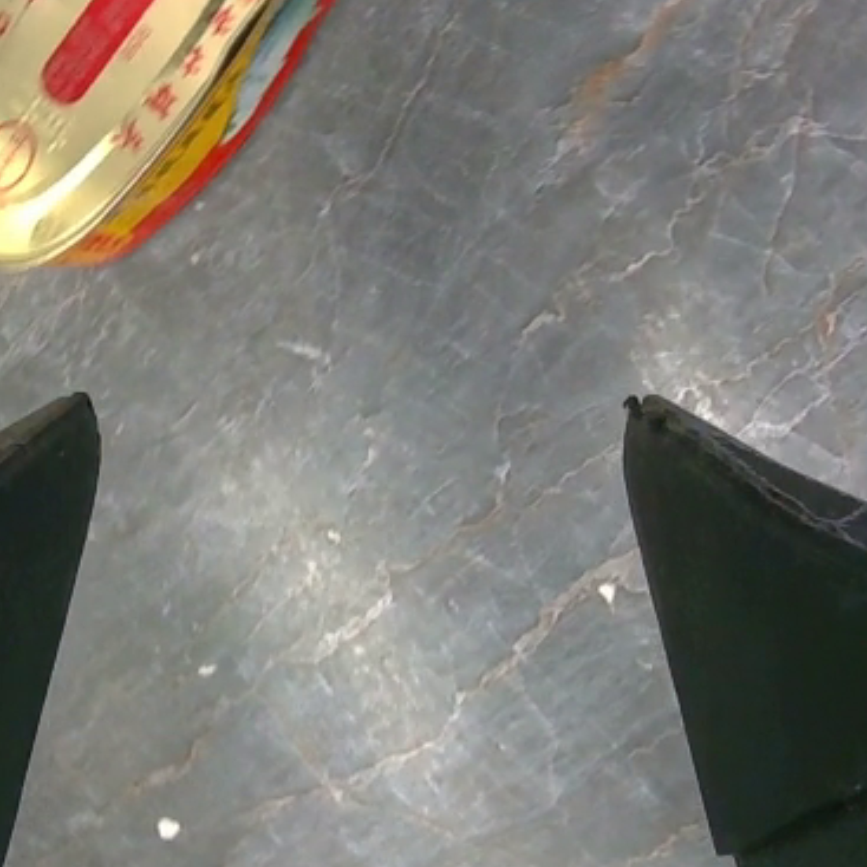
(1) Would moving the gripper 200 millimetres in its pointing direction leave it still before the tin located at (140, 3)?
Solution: No
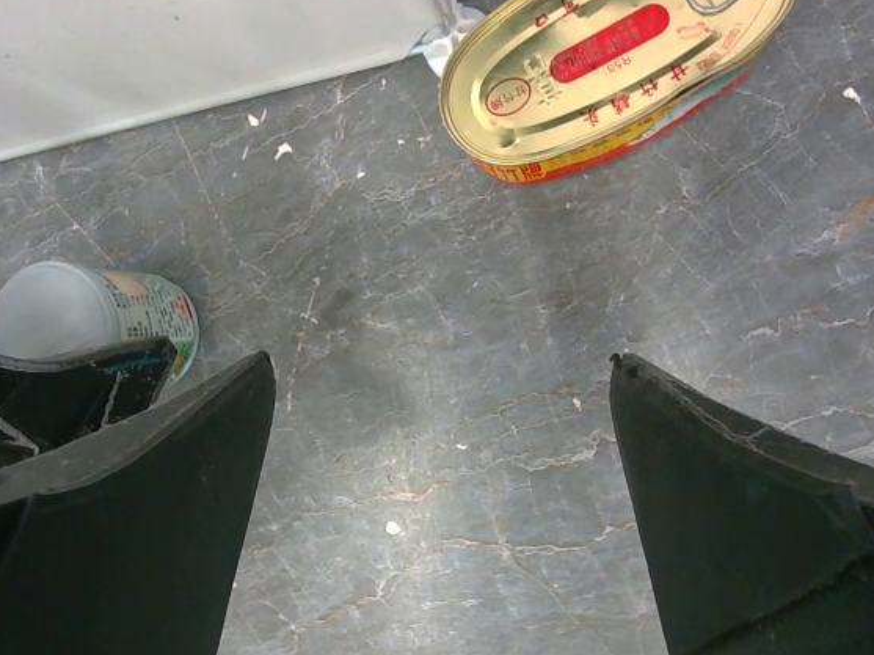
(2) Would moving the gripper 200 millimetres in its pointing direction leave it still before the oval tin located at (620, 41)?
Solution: No
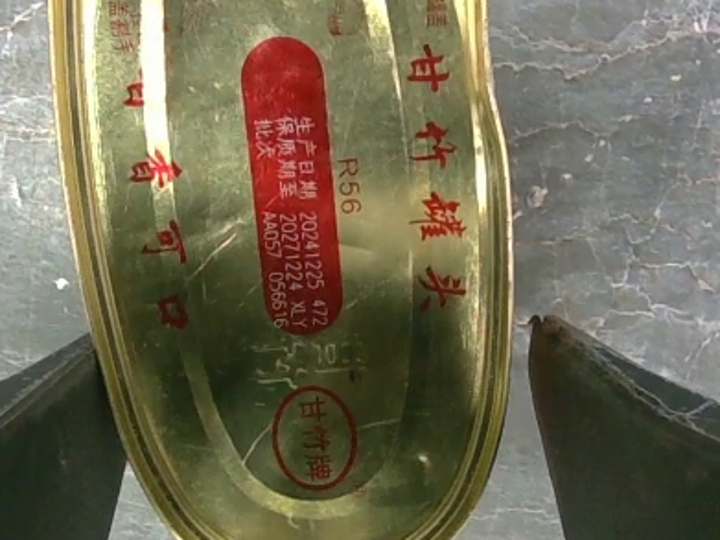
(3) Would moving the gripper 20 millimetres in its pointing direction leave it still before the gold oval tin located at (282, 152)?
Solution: No
